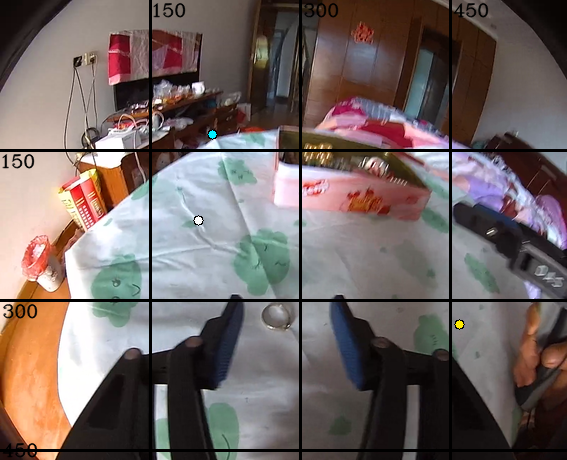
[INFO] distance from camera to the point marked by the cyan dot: 62 inches.
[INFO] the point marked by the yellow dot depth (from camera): 6 inches.
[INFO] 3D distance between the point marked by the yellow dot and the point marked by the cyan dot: 75 inches.
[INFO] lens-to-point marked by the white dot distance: 8 inches.
